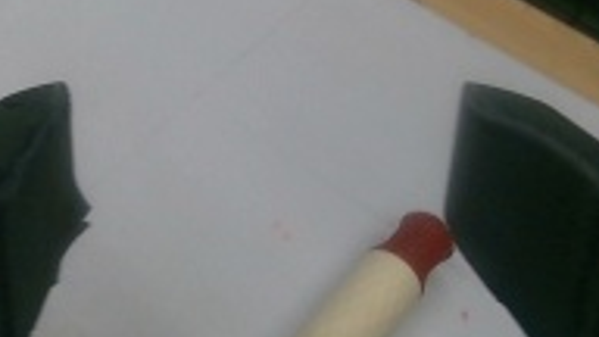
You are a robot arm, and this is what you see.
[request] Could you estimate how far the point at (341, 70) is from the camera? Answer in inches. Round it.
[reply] around 13 in
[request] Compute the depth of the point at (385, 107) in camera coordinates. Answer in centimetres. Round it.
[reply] around 32 cm
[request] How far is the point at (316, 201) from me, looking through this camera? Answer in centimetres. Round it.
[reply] around 28 cm
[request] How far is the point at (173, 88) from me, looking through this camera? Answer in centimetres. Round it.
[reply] around 29 cm
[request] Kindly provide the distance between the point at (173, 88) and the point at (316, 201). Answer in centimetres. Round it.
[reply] around 8 cm
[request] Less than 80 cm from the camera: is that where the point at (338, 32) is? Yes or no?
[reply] yes
